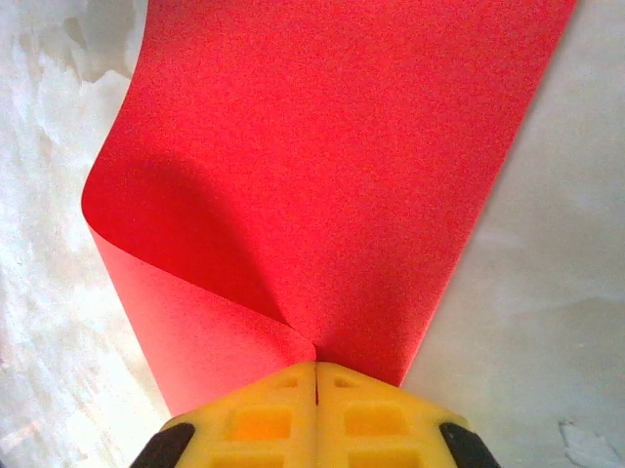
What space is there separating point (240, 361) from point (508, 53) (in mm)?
92

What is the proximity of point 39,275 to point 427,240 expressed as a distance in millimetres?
184

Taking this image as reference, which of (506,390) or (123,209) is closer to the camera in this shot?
(506,390)

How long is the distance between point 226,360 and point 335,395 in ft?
0.147

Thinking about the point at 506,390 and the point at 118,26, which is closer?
the point at 506,390

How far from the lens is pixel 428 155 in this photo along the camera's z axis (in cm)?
7.0

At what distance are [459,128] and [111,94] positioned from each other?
108 mm

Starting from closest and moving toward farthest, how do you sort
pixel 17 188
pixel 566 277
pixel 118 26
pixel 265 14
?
pixel 566 277 < pixel 265 14 < pixel 118 26 < pixel 17 188

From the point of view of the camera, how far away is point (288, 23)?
0.080m

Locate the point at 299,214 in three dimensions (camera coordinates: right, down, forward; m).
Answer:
(-0.003, -0.005, 0.087)

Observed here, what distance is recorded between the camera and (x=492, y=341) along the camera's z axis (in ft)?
0.231

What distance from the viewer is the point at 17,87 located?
15.6 cm

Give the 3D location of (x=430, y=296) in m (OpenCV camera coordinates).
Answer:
(0.023, 0.011, 0.075)

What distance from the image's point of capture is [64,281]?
0.538 feet

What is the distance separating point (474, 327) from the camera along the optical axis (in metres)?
0.072

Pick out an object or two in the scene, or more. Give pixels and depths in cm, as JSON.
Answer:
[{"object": "sheet", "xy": [332, 166], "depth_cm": 8.0}]

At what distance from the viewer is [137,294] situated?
0.125 meters

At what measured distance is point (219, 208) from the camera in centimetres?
9.9
